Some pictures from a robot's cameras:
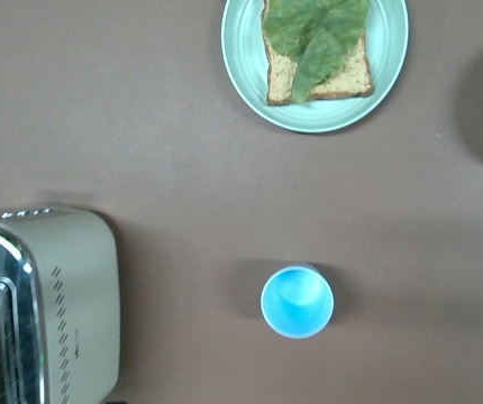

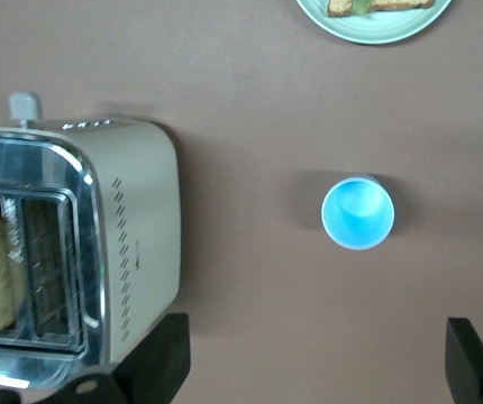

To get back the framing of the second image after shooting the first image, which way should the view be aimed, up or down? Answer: Down
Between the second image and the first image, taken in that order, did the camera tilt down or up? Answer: Up
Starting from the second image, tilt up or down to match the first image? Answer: Up
